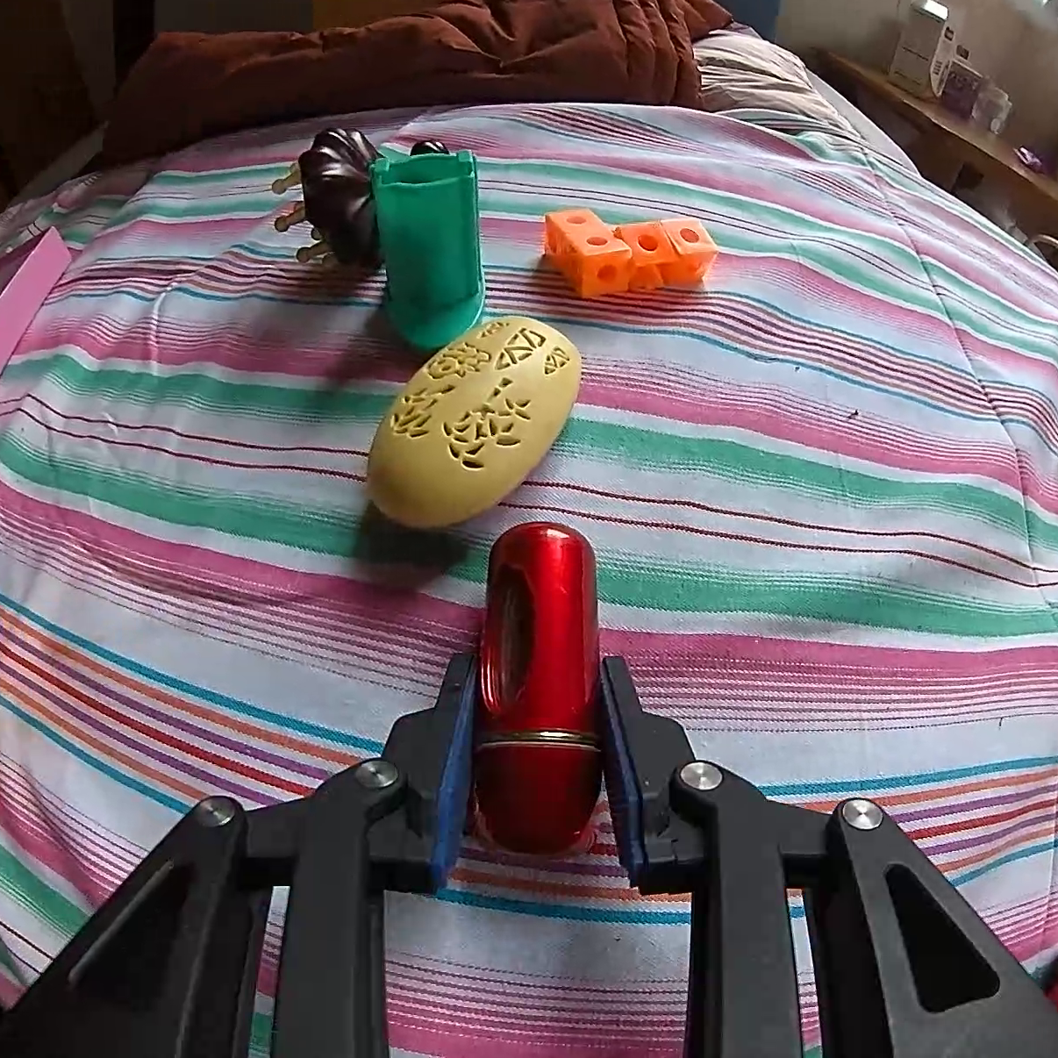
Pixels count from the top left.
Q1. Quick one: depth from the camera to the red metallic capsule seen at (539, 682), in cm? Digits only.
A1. 10.2

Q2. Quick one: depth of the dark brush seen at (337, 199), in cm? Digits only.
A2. 15.7

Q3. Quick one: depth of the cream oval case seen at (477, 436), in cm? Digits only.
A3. 12.8

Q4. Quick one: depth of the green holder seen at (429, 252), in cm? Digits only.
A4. 15.9

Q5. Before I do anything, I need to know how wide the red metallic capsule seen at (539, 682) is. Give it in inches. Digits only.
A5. 0.9

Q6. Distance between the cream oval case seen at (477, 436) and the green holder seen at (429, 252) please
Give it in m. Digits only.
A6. 0.078

